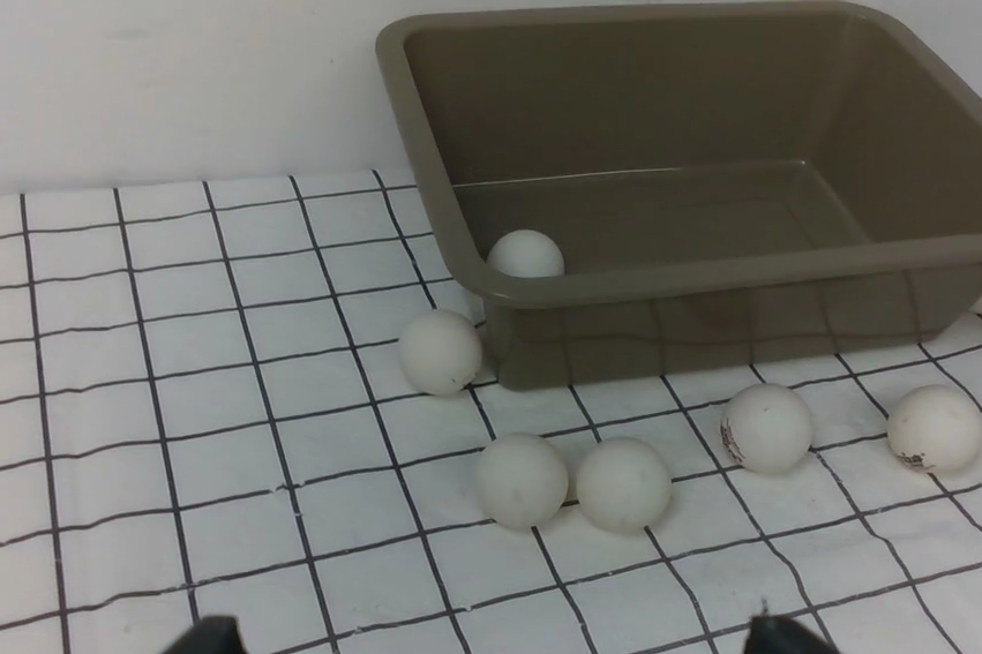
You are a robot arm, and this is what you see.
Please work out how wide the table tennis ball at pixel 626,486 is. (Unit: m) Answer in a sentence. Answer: I'd estimate 0.039m.
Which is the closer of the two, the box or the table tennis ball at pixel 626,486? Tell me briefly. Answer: The table tennis ball, by the look of it.
